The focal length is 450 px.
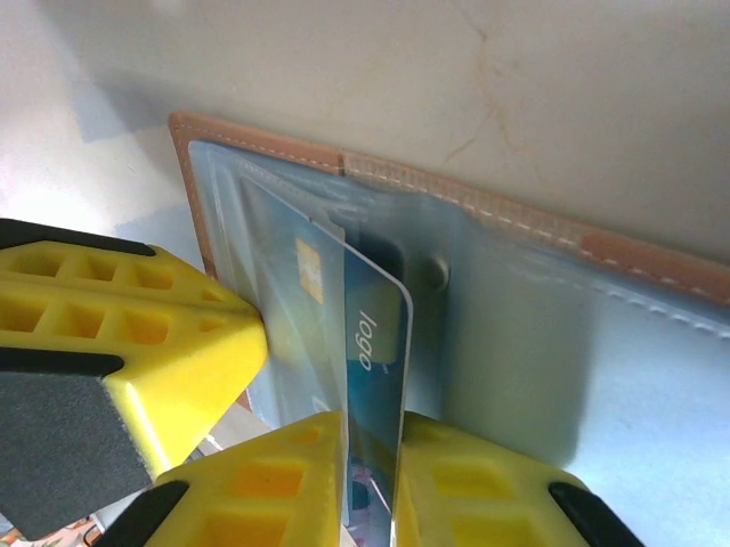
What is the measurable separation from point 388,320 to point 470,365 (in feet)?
0.058

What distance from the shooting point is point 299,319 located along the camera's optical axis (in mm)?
98

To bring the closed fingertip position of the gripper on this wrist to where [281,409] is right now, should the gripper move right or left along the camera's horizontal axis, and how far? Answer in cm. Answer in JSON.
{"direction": "left", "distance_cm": 2.5}

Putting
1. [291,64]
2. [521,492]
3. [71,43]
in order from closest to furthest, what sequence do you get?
[521,492], [291,64], [71,43]

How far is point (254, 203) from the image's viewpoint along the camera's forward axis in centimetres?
9.5

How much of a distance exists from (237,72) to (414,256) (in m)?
0.057

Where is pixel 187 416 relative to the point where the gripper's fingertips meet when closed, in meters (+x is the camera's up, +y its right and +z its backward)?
(0.001, -0.041, -0.007)

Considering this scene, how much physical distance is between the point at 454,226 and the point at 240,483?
52 millimetres

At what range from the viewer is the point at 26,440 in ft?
0.281

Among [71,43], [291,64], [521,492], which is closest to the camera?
[521,492]

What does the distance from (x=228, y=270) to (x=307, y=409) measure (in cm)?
4.2

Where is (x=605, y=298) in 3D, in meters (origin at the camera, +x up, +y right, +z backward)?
(-0.003, 0.031, -0.056)

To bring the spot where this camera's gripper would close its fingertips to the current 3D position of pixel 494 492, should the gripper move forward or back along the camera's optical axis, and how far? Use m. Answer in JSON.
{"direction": "back", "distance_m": 0.025}

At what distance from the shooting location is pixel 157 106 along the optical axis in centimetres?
12.6

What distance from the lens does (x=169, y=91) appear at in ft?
0.387

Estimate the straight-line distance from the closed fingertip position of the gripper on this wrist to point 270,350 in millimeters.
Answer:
38

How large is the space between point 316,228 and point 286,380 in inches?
2.09

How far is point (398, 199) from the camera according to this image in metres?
0.073

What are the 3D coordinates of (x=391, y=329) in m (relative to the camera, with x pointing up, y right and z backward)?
(-0.009, 0.005, -0.070)

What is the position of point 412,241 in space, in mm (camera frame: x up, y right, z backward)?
(5, 8, -73)

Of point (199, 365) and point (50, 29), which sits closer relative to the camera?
point (199, 365)

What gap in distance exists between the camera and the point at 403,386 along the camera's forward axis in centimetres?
7.2

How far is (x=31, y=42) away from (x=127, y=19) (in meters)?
0.098

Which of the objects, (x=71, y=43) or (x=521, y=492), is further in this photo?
(x=71, y=43)

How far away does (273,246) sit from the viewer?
95mm

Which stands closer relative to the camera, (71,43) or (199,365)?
(199,365)

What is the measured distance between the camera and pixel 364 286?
7.1 centimetres
